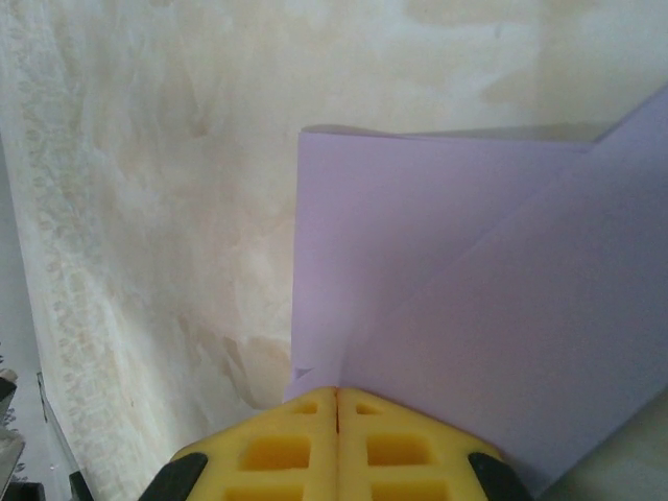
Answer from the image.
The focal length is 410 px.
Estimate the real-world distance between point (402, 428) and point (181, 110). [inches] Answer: 4.6 inches
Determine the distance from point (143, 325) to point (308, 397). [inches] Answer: 5.5 inches
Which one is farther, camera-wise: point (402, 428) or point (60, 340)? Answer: Point (60, 340)
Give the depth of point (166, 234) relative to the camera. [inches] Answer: 6.2 inches
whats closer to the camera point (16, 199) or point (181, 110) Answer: Point (181, 110)
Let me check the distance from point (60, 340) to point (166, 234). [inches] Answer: 12.6 inches
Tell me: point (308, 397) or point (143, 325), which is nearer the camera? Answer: Point (308, 397)
